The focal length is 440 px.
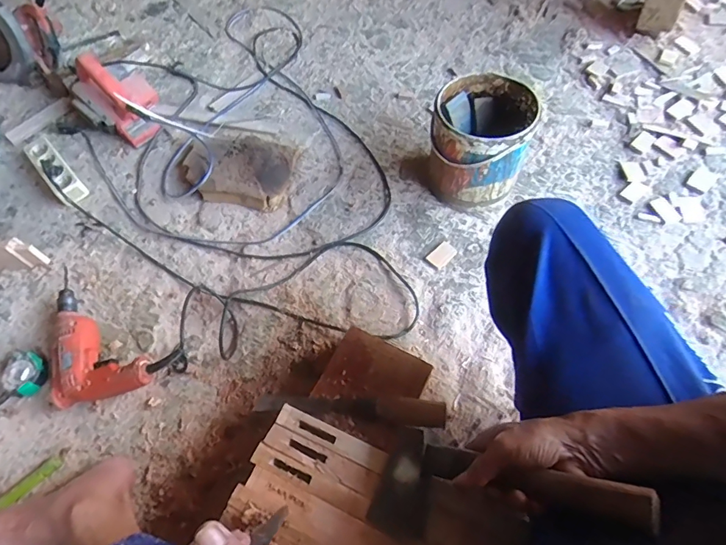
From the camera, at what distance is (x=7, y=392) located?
728 millimetres

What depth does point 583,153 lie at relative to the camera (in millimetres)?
990

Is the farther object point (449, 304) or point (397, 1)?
point (397, 1)

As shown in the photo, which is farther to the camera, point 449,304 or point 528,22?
point 528,22

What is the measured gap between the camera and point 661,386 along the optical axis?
1.448 feet

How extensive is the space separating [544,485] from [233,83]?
1.115 metres

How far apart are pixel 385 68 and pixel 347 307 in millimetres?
672

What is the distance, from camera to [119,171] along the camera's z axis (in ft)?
3.258

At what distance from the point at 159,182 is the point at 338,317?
518 mm

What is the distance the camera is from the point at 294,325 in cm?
80.9

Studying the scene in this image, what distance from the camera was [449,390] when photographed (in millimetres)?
738

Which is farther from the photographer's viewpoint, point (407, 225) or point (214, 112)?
point (214, 112)

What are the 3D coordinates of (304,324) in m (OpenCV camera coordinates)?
(-0.108, 0.097, 0.808)

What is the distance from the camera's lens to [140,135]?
1.014m

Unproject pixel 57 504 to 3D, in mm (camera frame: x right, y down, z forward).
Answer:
(-412, 313, 575)

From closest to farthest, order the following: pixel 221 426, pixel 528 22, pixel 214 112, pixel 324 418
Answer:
pixel 324 418 < pixel 221 426 < pixel 214 112 < pixel 528 22

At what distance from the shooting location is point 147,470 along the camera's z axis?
2.256ft

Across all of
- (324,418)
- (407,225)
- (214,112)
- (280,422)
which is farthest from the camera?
(214,112)

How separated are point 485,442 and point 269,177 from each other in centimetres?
69.0

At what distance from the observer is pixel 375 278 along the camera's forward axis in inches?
33.36

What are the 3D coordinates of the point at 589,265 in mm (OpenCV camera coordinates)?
(242, -7, 487)

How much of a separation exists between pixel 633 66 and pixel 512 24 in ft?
1.020

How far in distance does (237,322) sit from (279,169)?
0.350 metres
